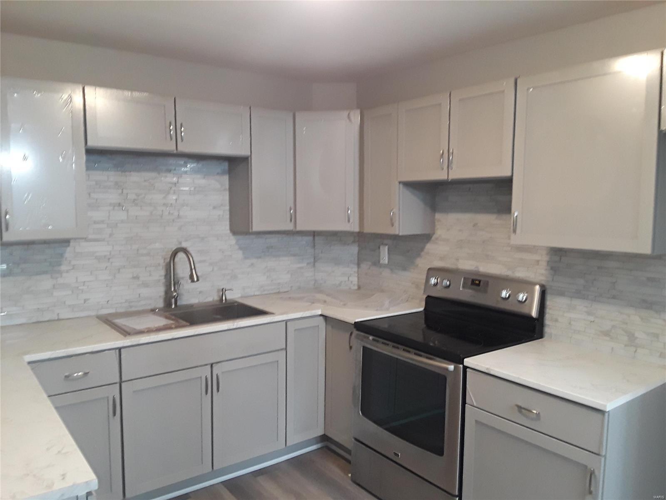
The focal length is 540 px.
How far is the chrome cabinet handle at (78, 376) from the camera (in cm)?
241.7
